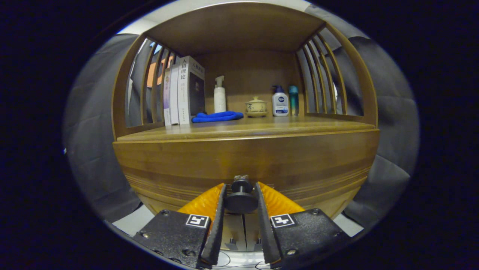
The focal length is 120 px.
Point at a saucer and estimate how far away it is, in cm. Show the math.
Position in the image: (256, 115)
Opposite edges: (246, 115), (267, 114)
Size in pixels = sqrt((267 - 246)**2 + (115 - 114)**2) = 21 px
Physical size ~ 7.0 cm
Depth = focal length * physical size / size in pixels = 120 * 7.0 / 21 = 40.0 cm
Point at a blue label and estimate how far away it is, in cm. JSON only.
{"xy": [281, 100], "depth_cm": 40.6}
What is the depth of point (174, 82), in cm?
29.9
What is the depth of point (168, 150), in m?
0.137
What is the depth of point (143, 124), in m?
0.238
